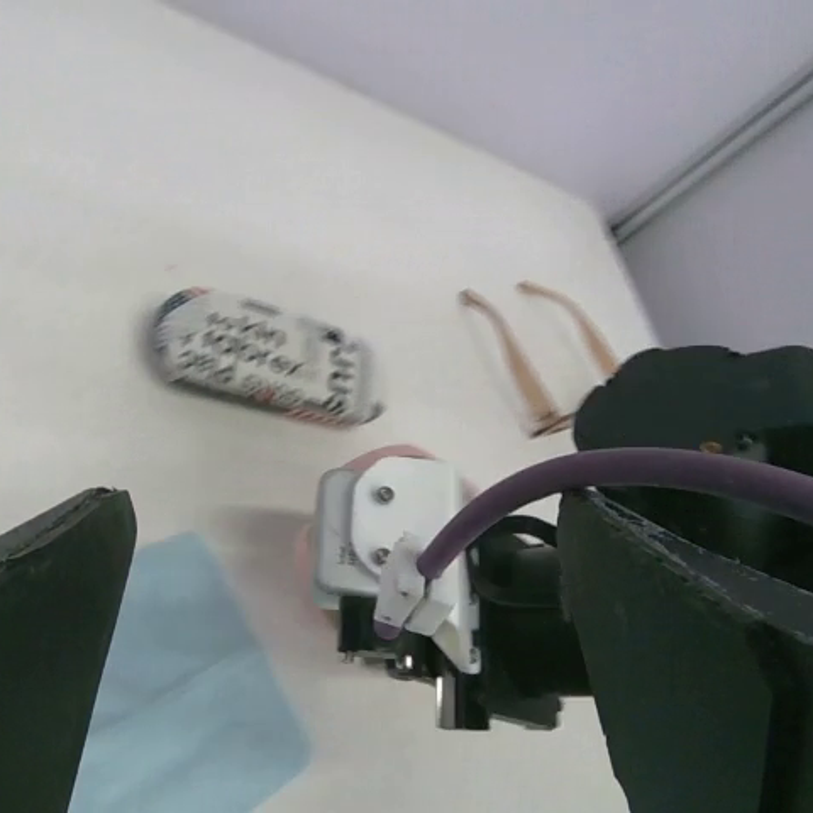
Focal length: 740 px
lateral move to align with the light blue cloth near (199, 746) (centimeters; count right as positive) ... -7.8
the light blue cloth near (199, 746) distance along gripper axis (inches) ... 0.8
